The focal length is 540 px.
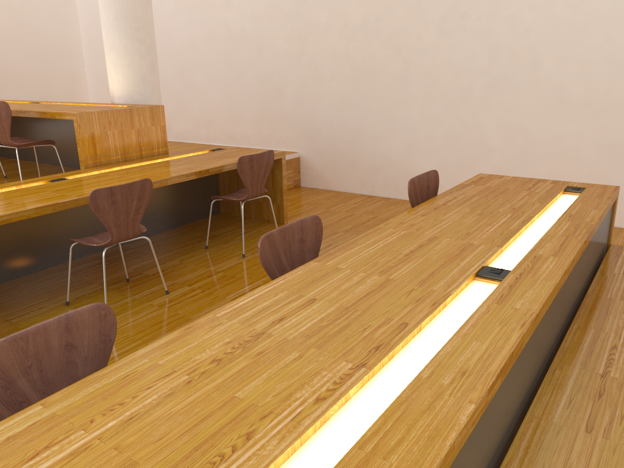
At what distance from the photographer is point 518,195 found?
2.75 meters

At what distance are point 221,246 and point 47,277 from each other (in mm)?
1165

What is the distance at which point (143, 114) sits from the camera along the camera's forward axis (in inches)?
161

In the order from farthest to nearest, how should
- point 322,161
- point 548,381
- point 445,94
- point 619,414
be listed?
1. point 322,161
2. point 445,94
3. point 548,381
4. point 619,414

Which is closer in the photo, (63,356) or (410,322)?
(63,356)

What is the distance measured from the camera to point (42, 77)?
707cm

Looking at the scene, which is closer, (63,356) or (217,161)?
(63,356)

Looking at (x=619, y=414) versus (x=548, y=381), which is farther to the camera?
(x=548, y=381)

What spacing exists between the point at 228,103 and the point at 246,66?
1.66ft

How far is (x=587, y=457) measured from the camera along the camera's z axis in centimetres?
137

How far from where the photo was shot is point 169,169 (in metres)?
3.67

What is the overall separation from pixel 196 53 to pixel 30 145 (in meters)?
2.87

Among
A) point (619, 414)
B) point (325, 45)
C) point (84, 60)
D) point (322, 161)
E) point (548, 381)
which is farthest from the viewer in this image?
point (84, 60)

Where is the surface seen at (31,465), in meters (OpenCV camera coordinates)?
(-0.49, 0.40, 0.94)

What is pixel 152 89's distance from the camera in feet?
15.2

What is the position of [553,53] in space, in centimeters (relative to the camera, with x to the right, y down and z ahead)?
(187, -140, 418)

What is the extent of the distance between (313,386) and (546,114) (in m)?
3.90

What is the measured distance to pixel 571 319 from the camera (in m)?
2.18

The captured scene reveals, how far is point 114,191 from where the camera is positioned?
274 cm

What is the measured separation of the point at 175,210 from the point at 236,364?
3.37 metres

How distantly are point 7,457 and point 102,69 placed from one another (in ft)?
23.9

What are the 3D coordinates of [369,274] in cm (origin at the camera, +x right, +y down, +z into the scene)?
(19, 13, 176)

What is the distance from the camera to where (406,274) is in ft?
5.74
